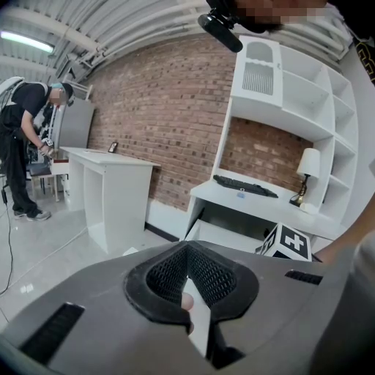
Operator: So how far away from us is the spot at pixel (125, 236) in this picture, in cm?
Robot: 85.9 centimeters.
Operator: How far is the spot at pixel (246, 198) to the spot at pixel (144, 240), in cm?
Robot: 104.3 centimeters.
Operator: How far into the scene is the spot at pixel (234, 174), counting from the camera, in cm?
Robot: 78.3 centimeters.
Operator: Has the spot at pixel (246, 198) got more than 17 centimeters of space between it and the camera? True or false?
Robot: True.
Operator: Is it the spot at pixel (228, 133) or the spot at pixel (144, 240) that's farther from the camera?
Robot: The spot at pixel (144, 240).
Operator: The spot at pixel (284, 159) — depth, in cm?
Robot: 70.2 centimeters.
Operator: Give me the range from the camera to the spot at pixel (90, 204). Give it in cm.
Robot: 75.6 centimeters.
